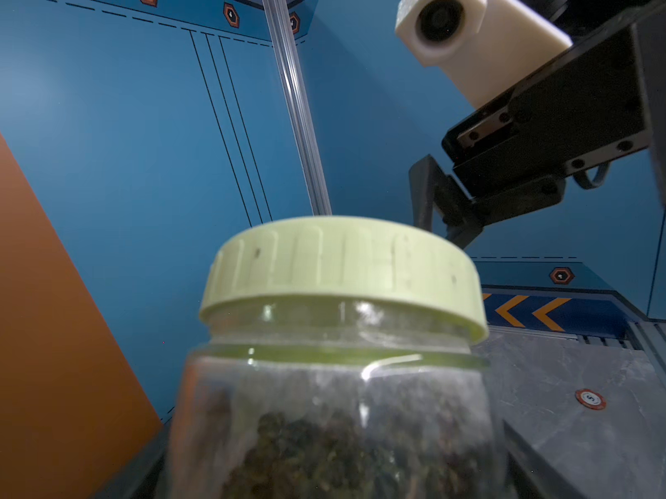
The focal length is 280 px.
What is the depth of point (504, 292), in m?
0.739
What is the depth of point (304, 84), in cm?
76.7
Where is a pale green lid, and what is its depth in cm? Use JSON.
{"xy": [349, 257], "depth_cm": 5.4}
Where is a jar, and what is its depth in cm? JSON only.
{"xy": [363, 380], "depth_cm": 4.7}
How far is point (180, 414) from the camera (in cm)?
5.6
